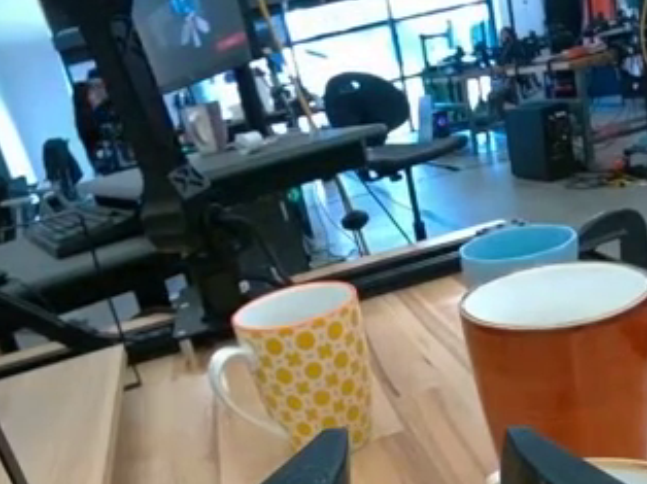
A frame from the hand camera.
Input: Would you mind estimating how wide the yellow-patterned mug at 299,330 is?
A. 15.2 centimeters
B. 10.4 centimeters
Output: B.
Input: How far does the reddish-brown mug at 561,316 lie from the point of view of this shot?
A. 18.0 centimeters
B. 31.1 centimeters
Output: B.
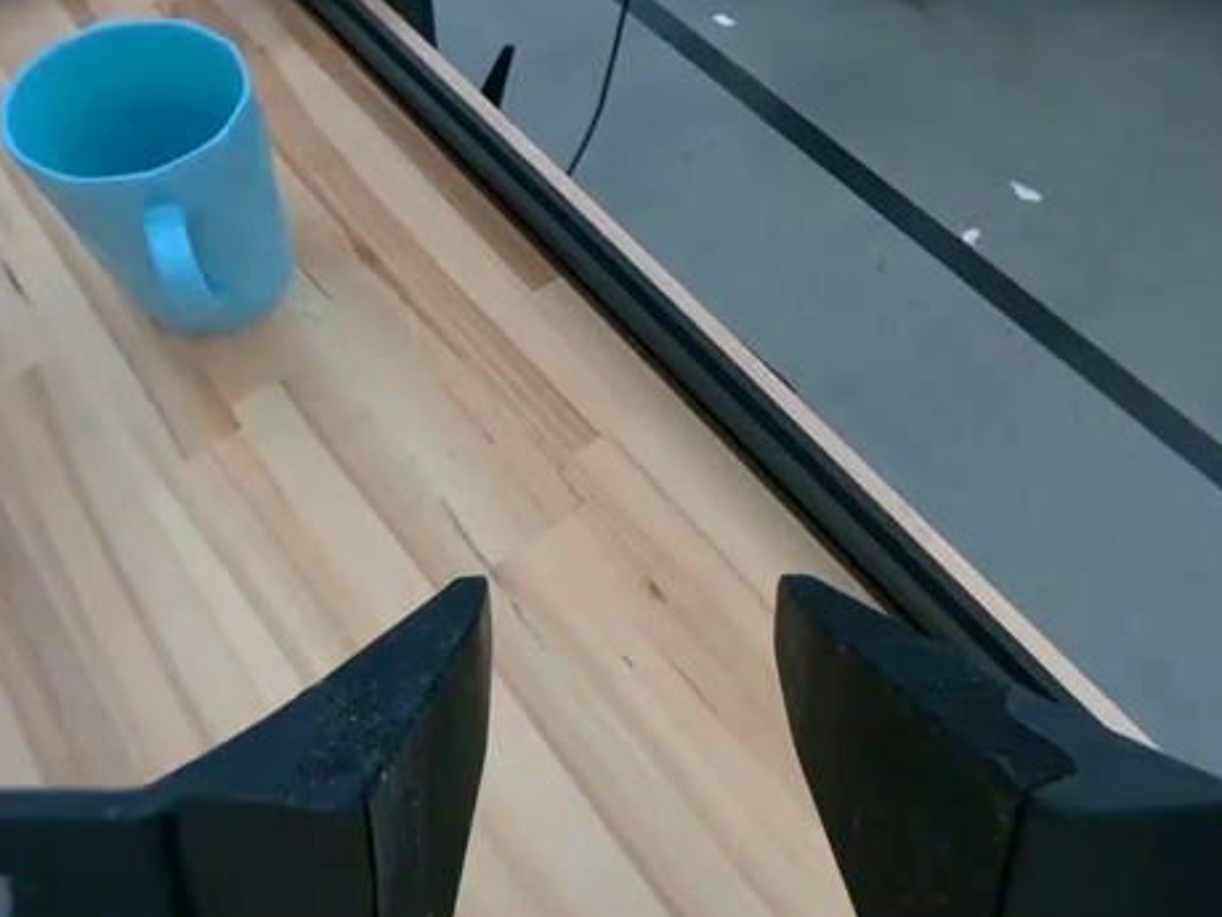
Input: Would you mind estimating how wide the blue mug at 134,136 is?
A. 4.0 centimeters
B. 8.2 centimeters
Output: B.
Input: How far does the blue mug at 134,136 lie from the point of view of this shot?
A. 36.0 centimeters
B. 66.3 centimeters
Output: A.
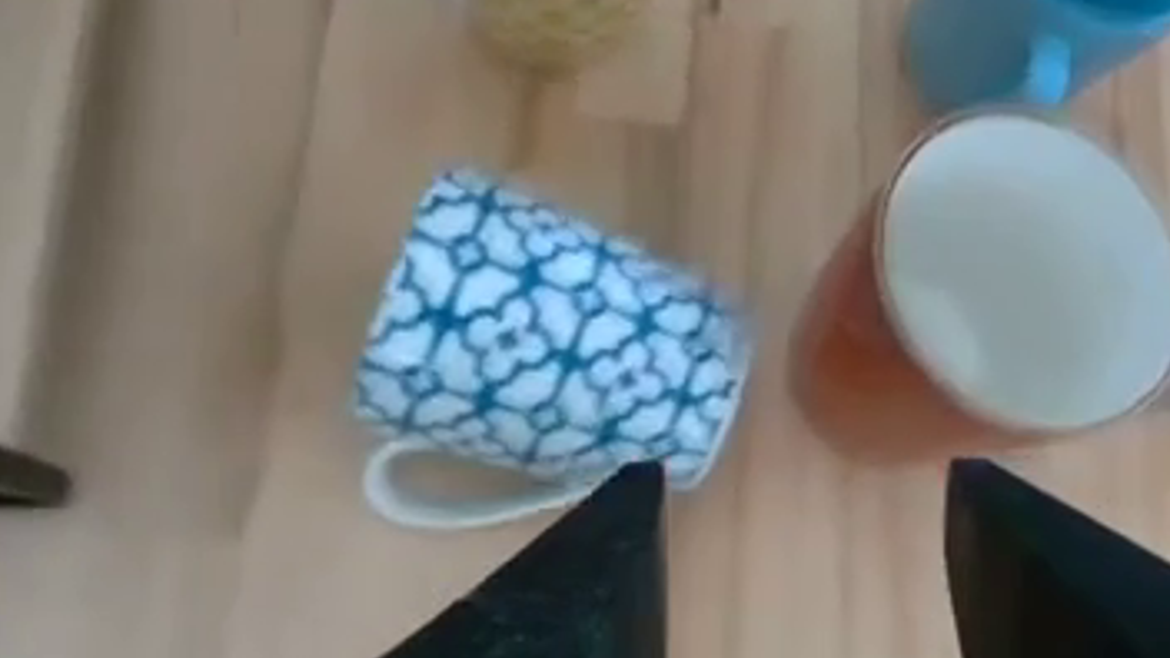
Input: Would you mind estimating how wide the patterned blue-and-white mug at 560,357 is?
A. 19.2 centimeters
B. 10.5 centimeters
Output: B.
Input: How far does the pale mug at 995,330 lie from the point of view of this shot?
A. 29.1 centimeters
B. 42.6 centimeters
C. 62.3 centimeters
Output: A.
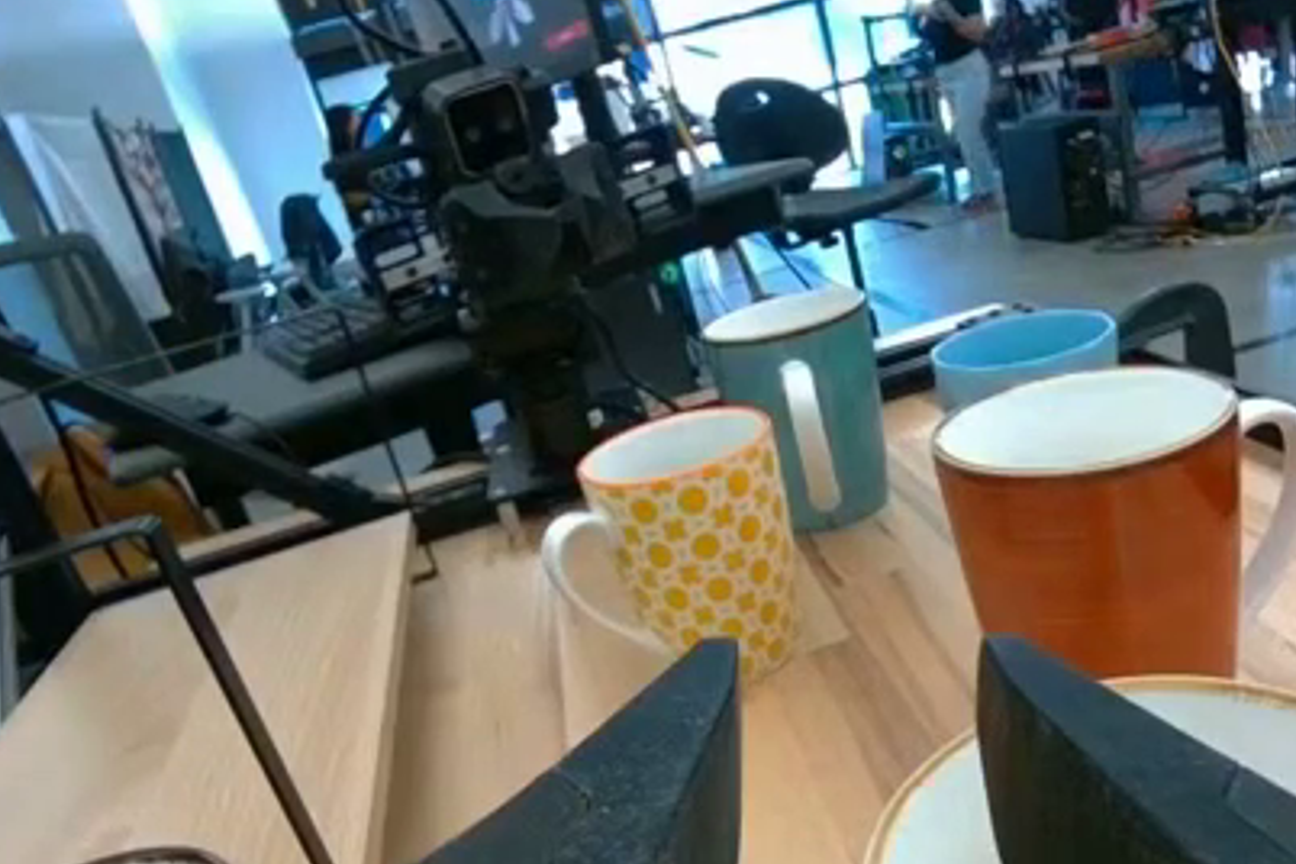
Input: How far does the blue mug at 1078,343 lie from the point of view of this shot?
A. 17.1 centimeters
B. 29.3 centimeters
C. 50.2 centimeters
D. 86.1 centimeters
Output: C.
